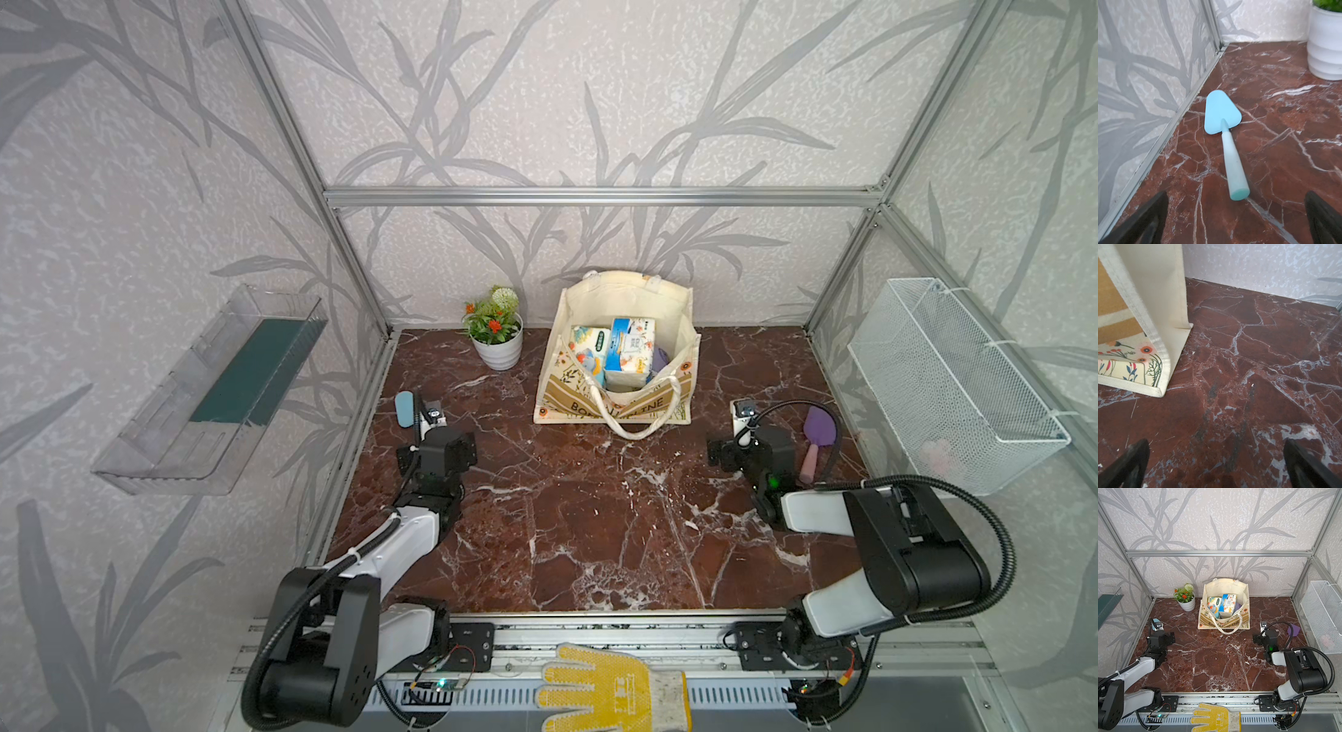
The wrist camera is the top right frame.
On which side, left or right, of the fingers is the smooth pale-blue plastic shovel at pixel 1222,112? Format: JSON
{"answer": "left"}
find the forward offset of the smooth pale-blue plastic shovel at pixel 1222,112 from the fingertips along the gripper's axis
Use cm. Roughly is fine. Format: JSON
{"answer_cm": 19}
